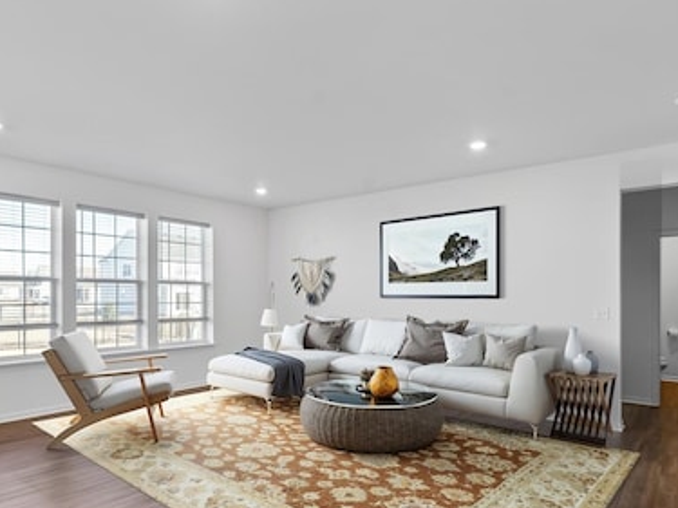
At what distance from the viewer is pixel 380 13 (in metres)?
2.51

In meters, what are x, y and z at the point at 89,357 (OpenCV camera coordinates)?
(-2.19, 0.91, 4.03)

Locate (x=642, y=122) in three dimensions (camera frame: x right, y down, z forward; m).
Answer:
(2.36, -1.00, 4.03)

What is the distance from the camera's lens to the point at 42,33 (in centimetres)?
259

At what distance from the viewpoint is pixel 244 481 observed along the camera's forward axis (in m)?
3.00

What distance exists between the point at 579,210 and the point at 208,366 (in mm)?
4522

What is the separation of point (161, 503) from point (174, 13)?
8.75ft

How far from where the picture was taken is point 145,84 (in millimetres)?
3219

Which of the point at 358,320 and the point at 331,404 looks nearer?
the point at 331,404

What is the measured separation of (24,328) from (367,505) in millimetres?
4109

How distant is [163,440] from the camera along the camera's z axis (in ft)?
12.5

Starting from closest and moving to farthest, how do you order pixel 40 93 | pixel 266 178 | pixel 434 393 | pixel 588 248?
pixel 40 93 < pixel 434 393 < pixel 588 248 < pixel 266 178

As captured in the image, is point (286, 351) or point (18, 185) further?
point (286, 351)

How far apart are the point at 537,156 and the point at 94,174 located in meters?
4.73

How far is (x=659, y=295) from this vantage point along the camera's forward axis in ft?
18.8

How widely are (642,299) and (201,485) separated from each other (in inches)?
211

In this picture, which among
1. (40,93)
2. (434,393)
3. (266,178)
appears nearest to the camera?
(40,93)

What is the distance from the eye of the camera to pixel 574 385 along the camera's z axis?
417 cm

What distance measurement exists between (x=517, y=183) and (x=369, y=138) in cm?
192

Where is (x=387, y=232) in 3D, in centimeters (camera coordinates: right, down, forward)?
(61, -25, 629)

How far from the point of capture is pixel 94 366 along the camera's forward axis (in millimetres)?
4025

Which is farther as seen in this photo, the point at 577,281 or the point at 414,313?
the point at 414,313

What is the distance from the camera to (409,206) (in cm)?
616
